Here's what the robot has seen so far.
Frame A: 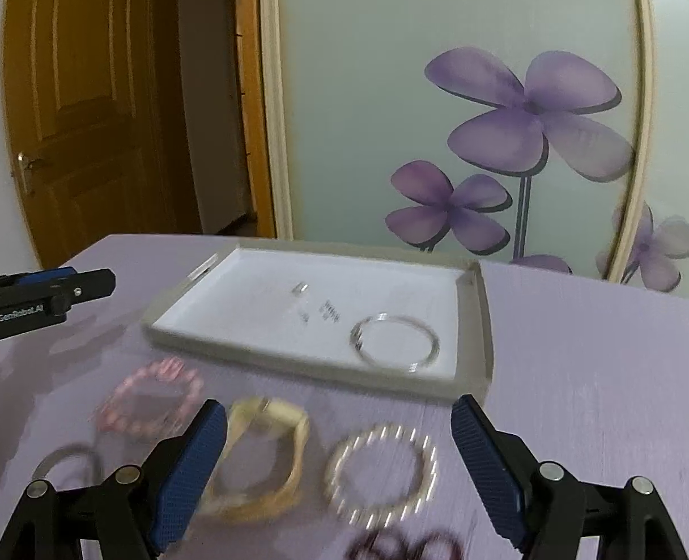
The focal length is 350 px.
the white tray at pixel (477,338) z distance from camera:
10.9 in
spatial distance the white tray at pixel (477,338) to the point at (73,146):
59.9 in
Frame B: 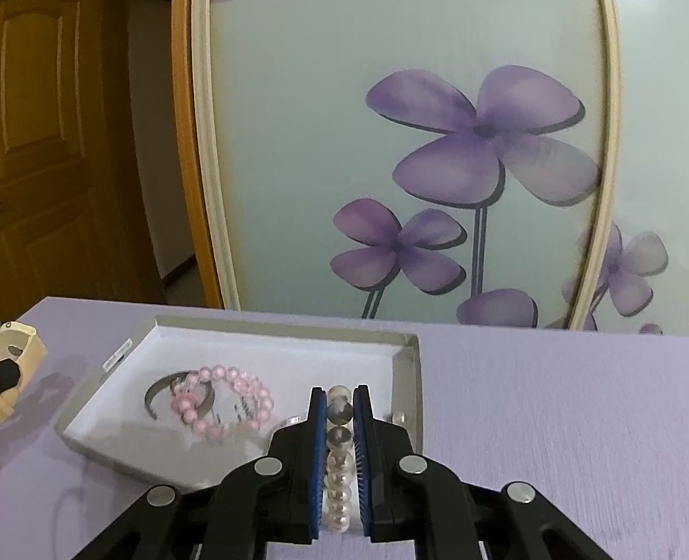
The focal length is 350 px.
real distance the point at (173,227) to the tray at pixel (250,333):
83.1 in
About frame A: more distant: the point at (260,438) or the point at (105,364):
the point at (105,364)
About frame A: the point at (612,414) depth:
7.8 in
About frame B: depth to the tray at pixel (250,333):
13.8 in
